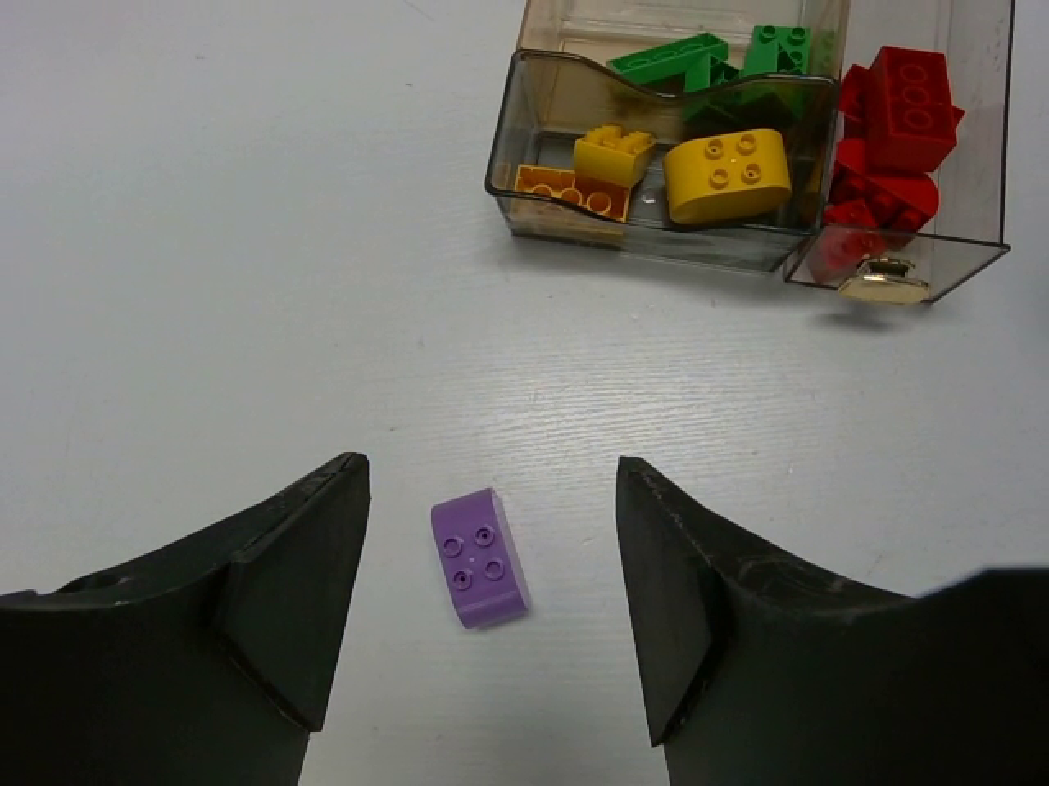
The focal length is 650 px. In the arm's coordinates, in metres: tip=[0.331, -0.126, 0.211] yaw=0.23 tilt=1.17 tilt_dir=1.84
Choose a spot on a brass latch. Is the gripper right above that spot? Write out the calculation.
Brass latch: at (882, 279)
Where the gripper would land: (537, 535)
Offset right in the image: about 0.168 m
Offset up in the image: about 0.116 m
Image right, in the arm's axes = (cos(yaw), sin(yaw)) = (cos(0.23), sin(0.23)) = (0.974, 0.228)
Image up, in the arm's axes = (-sin(yaw), cos(yaw)) = (-0.228, 0.974)
Move = offset right * image right + offset up * image up = 0.168 * (0.974, 0.228) + 0.116 * (-0.228, 0.974) = (0.137, 0.151) m
Target = tip + move = (0.331, -0.126) + (0.137, 0.151) = (0.468, 0.025) m
Length of the move = sqrt(0.137^2 + 0.151^2) = 0.204 m
Lined up (within 0.02 m)? 0.204 >= 0.02, so no
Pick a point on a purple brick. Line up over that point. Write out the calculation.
Purple brick: at (471, 533)
Where the gripper would land: (537, 535)
Offset right in the image: about -0.029 m
Offset up in the image: about -0.001 m
Image right, in the arm's axes = (cos(yaw), sin(yaw)) = (cos(0.23), sin(0.23)) = (0.974, 0.228)
Image up, in the arm's axes = (-sin(yaw), cos(yaw)) = (-0.228, 0.974)
Move = offset right * image right + offset up * image up = -0.029 * (0.974, 0.228) + (-0.001) * (-0.228, 0.974) = (-0.028, -0.008) m
Target = tip + move = (0.331, -0.126) + (-0.028, -0.008) = (0.303, -0.134) m
Length of the move = sqrt((-0.028)^2 + (-0.008)^2) = 0.029 m
Lined up to begin with (within 0.02 m)? 0.029 >= 0.02, so no
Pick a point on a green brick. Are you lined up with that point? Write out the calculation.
Green brick: at (667, 61)
Where the gripper would land: (537, 535)
Offset right in the image: about 0.078 m
Offset up in the image: about 0.261 m
Image right, in the arm's axes = (cos(yaw), sin(yaw)) = (cos(0.23), sin(0.23)) = (0.974, 0.228)
Image up, in the arm's axes = (-sin(yaw), cos(yaw)) = (-0.228, 0.974)
Move = offset right * image right + offset up * image up = 0.078 * (0.974, 0.228) + 0.261 * (-0.228, 0.974) = (0.016, 0.272) m
Target = tip + move = (0.331, -0.126) + (0.016, 0.272) = (0.347, 0.146) m
Length of the move = sqrt(0.016^2 + 0.272^2) = 0.272 m
Lined up (within 0.02 m)? 0.272 >= 0.02, so no
